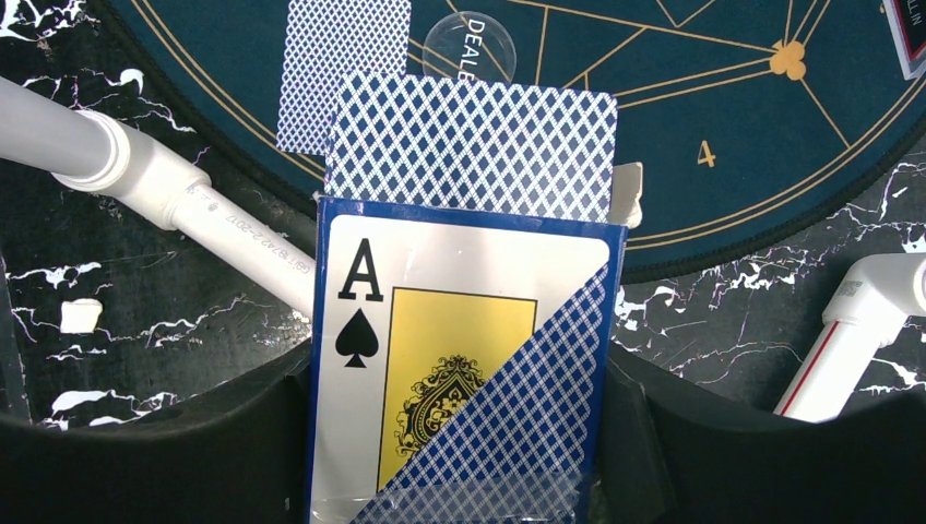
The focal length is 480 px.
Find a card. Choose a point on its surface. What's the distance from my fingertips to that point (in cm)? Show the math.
Where the fingertips would meet: at (457, 327), depth ≈ 14.9 cm
Card: at (448, 142), depth ≈ 10.1 cm
Ahead = object depth - fingertip depth = 10.1 - 14.9 = -4.8 cm
Right of the fingertips ≈ -0.1 cm
Down from the fingertips ≈ -4.6 cm
Distance = sqrt(ahead^2 + right^2 + down^2) = sqrt((-4.8)^2 + (-0.1)^2 + (-4.6)^2) = 6.6 cm
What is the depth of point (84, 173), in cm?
18.8
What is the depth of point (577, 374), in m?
0.102
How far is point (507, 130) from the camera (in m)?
0.102
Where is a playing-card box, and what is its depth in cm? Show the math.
Location: (464, 295)
Edge pixels: (312, 358), (599, 385)
Size in pixels = sqrt((599 - 312)^2 + (385 - 358)^2) = 288 px
Physical size ≈ 6.2 cm
Distance from the camera = focal length * physical size / size in pixels = 480 * 6.2 / 288 = 10.3 cm
